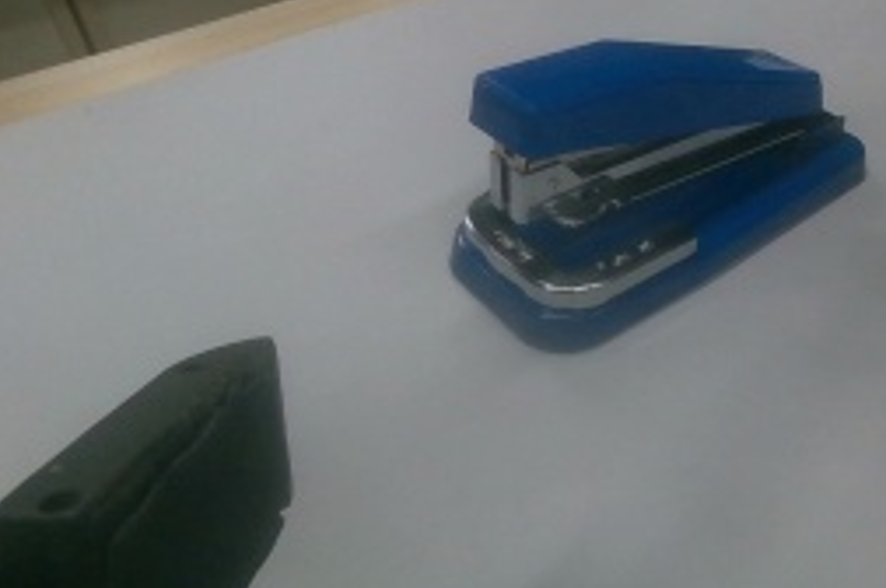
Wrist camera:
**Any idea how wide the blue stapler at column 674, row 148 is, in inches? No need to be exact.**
3 inches

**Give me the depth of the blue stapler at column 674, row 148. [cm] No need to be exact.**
21 centimeters

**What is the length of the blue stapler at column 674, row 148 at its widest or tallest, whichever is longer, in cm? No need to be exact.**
11 centimeters

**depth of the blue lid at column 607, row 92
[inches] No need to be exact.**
7 inches

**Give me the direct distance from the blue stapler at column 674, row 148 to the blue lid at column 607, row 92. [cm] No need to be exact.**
4 centimeters

